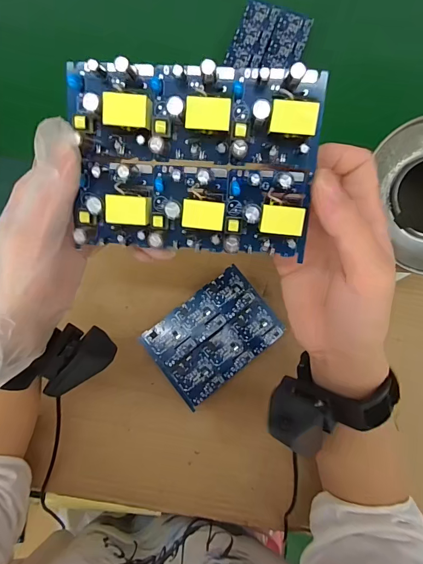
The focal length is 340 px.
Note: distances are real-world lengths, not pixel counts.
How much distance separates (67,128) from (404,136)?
0.29 metres

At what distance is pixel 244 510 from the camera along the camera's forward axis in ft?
1.20

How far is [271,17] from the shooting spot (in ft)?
1.58

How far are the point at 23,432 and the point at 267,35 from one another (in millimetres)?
561

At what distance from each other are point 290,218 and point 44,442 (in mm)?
348

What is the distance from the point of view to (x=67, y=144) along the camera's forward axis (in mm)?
168

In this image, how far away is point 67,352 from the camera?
0.26 meters

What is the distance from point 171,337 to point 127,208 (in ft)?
0.71

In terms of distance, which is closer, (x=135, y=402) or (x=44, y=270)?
(x=44, y=270)

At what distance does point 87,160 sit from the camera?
189 millimetres

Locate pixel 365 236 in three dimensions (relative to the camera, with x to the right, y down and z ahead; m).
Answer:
(0.075, -0.022, 0.171)

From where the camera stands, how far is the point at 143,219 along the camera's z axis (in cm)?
18.3

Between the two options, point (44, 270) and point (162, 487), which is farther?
point (162, 487)

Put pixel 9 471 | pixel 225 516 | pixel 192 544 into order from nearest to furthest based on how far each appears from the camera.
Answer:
1. pixel 9 471
2. pixel 192 544
3. pixel 225 516

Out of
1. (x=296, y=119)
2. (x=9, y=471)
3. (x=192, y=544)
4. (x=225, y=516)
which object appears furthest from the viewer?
(x=225, y=516)

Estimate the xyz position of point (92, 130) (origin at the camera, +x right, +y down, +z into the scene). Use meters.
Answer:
(-0.064, -0.081, 0.183)

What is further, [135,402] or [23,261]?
[135,402]

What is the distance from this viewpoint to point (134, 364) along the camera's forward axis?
0.38m

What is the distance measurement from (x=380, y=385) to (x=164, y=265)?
276 mm

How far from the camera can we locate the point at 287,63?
0.47 meters

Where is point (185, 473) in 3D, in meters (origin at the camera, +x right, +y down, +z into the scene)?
(-0.028, 0.206, 0.369)

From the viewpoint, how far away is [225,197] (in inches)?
7.65

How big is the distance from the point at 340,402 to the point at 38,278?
0.21m
